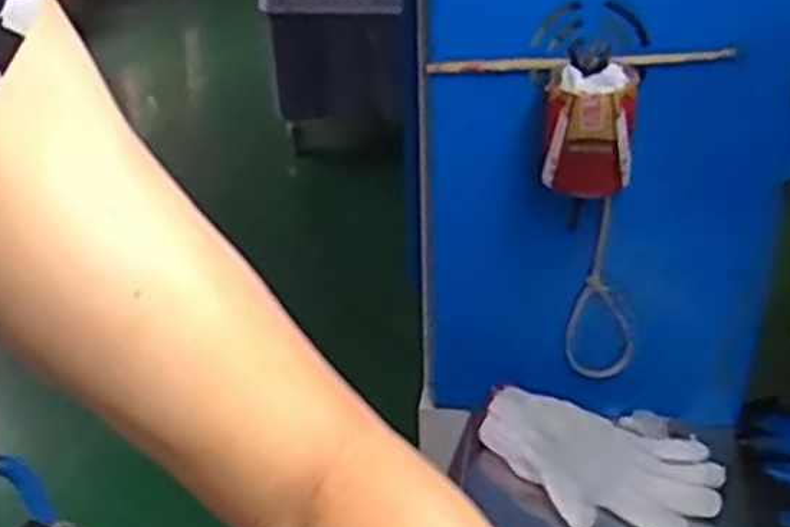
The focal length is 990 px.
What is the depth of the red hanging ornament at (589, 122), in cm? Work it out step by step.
Opposite edges: (609, 62), (597, 200)
Real span ≈ 10.4 cm
Span in pixels = √((609 − 597)² + (200 − 62)²) = 139 px
Distance from the camera = focal length × real span ÷ span in pixels = 990 × 10.4 ÷ 139 = 74.1 cm
